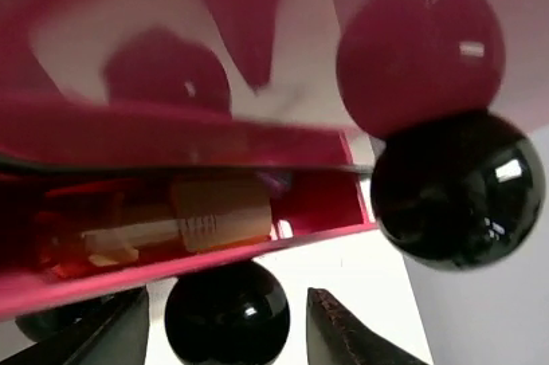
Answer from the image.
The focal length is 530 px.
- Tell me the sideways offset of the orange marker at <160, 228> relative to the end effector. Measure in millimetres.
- Probably 11 millimetres to the left.
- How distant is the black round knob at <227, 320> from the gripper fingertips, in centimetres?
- That's about 2.0 centimetres.
